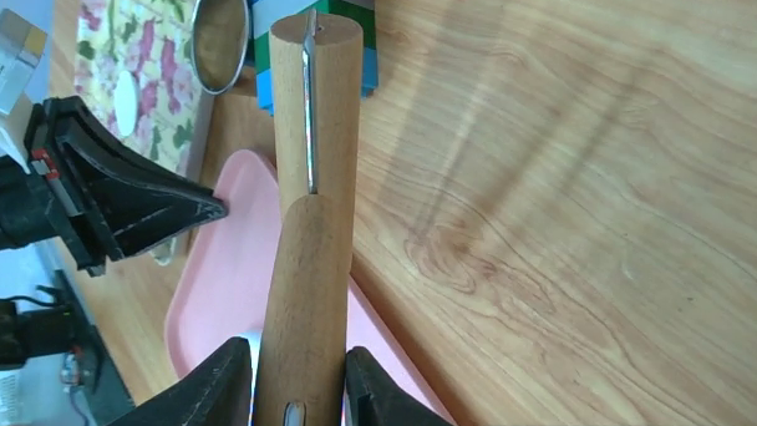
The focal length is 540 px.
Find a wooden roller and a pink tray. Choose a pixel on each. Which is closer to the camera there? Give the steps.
Wooden roller: at (303, 336), depth ≈ 13.2 cm
Pink tray: at (216, 312), depth ≈ 42.7 cm
Depths: 13.2 < 42.7
Closer to the camera: wooden roller
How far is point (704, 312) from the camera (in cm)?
17.3
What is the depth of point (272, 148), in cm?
35.0
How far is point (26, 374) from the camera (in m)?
1.069
